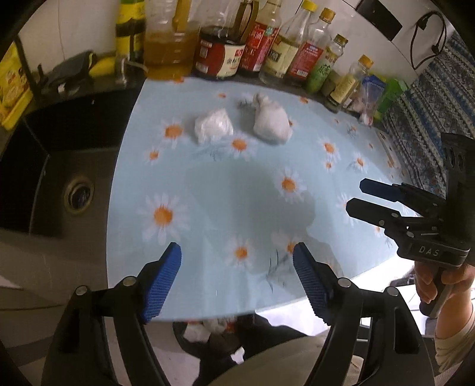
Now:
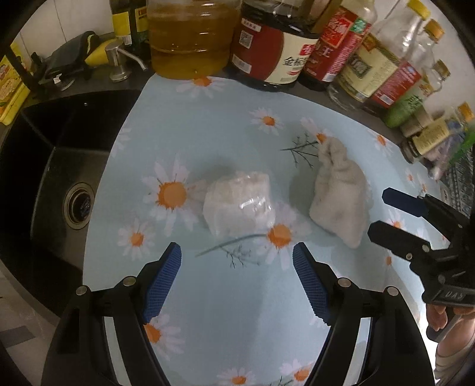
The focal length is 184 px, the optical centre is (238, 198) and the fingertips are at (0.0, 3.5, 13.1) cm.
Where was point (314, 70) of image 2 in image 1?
[246, 64]
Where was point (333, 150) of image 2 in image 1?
[260, 97]
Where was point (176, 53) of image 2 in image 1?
[161, 63]
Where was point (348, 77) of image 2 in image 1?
[269, 64]
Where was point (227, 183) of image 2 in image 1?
[205, 117]
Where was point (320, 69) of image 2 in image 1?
[250, 63]
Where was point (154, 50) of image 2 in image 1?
[148, 62]
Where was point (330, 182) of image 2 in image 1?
[260, 111]
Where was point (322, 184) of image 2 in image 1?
[257, 114]
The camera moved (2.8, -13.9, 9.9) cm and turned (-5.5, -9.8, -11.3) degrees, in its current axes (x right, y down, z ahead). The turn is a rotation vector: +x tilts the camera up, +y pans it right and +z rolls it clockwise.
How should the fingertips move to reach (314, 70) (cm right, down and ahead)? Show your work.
Match in image 1: (246, 64)
Lens distortion: too large to triangulate
Depth by eye: about 19.9 cm
Right of the camera: about 11.0 cm
Down from the camera: about -18.3 cm
From the fingertips = (right, down, depth) - fingertips = (11.0, -18.3, 19.9) - (0.0, 3.5, 13.1) = (11.0, -21.8, 6.8) cm
Would the fingertips close on that exact spot? no
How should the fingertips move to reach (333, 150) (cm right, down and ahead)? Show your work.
Match in image 1: (260, 97)
Lens distortion: too large to triangulate
Depth by eye: about 15.1 cm
Right of the camera: about 8.9 cm
Down from the camera: about -4.4 cm
From the fingertips = (right, down, depth) - fingertips = (8.9, -4.4, 15.1) - (0.0, 3.5, 13.1) = (8.9, -7.9, 2.0) cm
Would the fingertips close on that exact spot? no
